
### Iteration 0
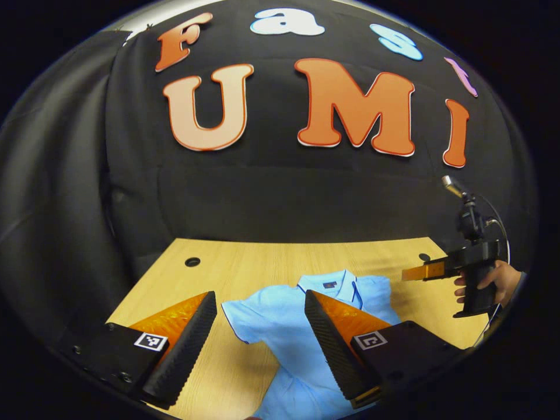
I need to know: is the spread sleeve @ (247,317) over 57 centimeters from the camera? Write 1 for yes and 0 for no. 0

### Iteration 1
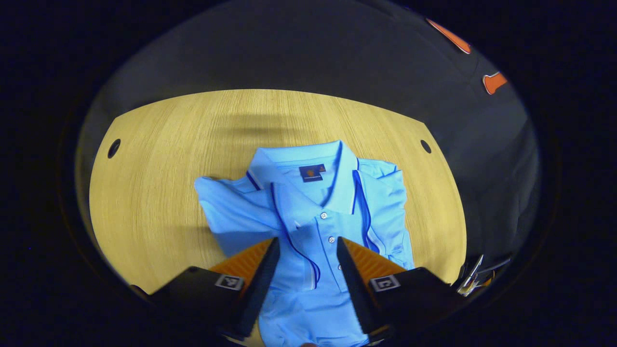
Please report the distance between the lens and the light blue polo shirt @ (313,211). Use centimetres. It's 19.3 centimeters away.

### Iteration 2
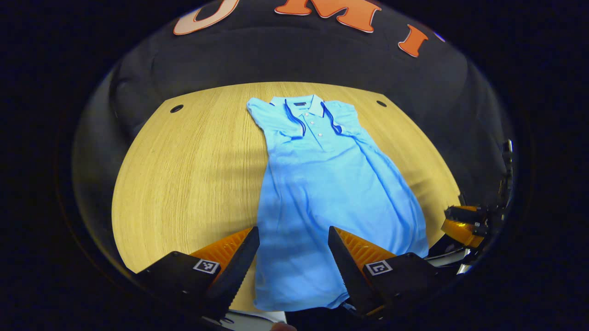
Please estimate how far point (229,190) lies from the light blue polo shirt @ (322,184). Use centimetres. Estimated: 16.7 centimeters.
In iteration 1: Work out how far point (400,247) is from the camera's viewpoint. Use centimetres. Somewhere near 19.3 centimeters.
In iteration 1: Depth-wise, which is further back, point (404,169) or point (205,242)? The farther one is point (404,169).

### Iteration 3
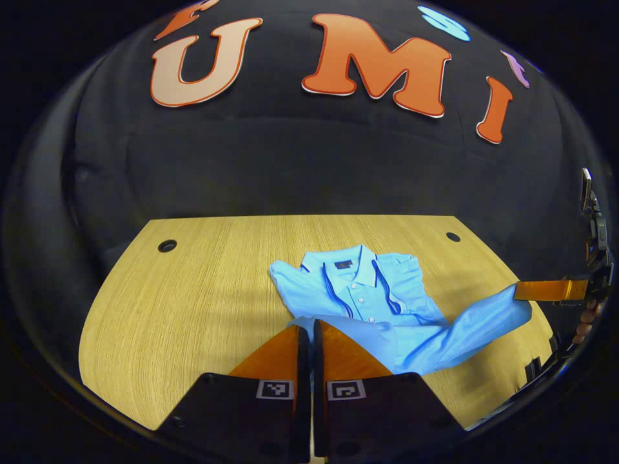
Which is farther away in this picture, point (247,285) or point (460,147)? Point (460,147).
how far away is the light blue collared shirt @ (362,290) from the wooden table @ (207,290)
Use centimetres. 30.2 centimeters
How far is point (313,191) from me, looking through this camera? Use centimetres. 56.0 centimeters from the camera.
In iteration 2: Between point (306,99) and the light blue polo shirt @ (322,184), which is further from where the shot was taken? I'd go with point (306,99).
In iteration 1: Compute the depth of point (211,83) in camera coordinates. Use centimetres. Depth: 22.0 centimeters.
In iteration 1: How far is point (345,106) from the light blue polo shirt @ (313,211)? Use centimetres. Best guess: 29.4 centimeters.
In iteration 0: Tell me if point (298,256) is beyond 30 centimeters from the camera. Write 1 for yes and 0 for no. 1
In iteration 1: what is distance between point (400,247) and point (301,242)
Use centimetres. Just about 16.7 centimeters.
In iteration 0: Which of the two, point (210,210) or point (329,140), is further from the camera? Point (210,210) is further away.
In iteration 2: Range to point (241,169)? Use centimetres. About 26.6 centimeters from the camera.
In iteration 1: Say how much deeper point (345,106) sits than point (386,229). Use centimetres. Around 13.2 centimeters, I think.
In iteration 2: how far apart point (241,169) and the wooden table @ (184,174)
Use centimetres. 12.8 centimeters
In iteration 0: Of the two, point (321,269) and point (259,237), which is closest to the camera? Point (321,269) is closest.
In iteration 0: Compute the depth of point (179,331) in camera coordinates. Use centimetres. Close to 7.3 centimeters.
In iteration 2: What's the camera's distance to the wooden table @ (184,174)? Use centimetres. Somewhere near 24.1 centimeters.
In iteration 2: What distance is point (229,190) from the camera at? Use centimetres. It's about 24.0 centimeters away.
